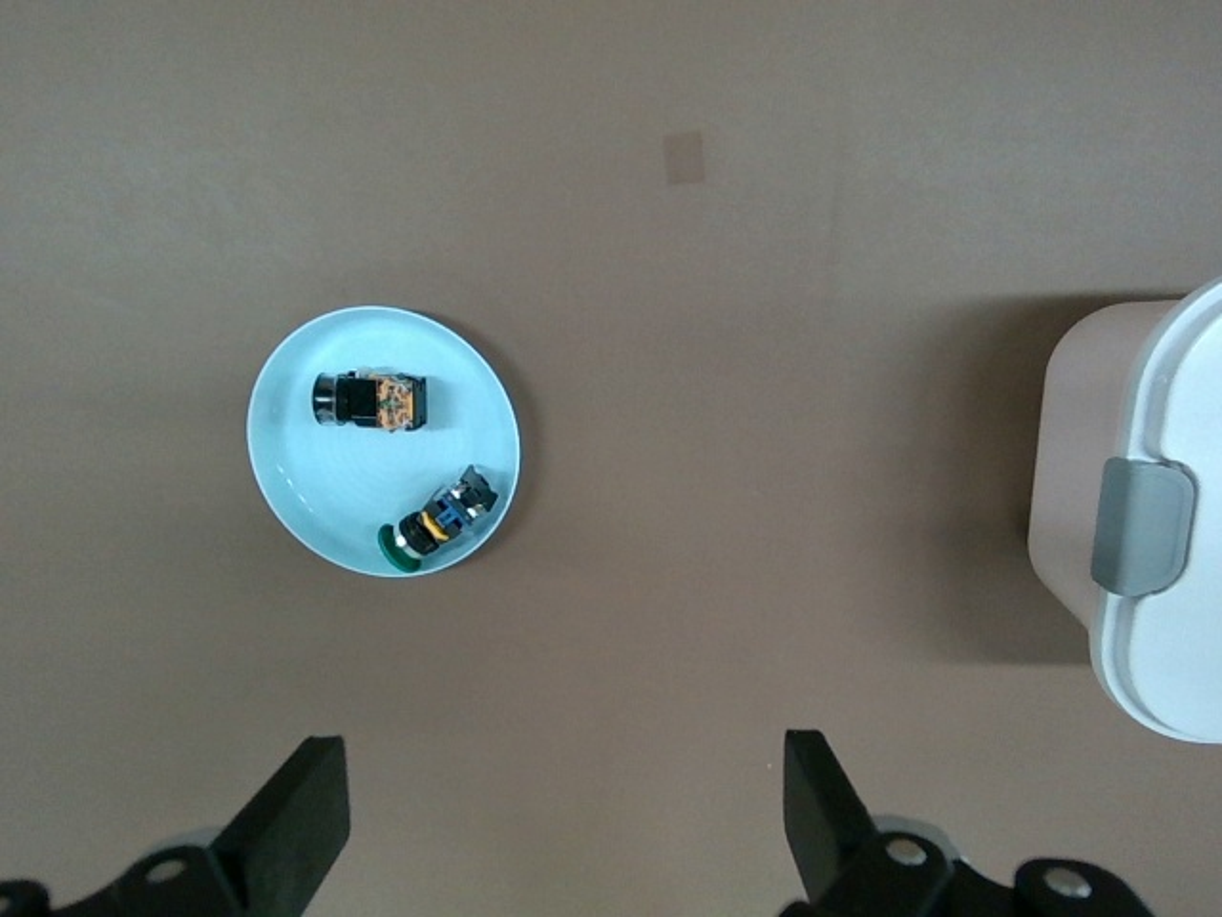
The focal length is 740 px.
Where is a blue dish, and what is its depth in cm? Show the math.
Pixel: (306, 499)
Opposite edges: (284, 342), (483, 542)
Span in the image = √((483 - 284)² + (542 - 342)²) = 282 px
True span ≈ 18.5 cm
Depth = focal length · true span / span in the image = 740 · 18.5 / 282 = 48.5 cm
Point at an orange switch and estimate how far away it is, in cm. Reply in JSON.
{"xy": [373, 400], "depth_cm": 47.2}
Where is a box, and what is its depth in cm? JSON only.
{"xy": [1165, 535], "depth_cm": 34.0}
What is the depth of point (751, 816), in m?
0.57
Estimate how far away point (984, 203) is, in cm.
45.2
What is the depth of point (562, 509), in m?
0.52
